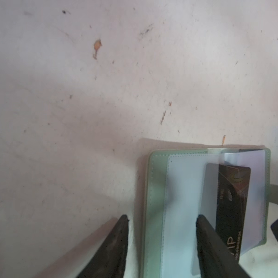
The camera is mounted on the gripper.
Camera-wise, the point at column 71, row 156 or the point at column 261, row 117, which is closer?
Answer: The point at column 71, row 156 is in front.
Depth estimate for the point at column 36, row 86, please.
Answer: 8.4 centimeters, roughly.
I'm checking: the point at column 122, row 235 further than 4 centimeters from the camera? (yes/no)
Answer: yes
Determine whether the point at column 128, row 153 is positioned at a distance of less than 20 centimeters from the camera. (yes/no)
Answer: yes
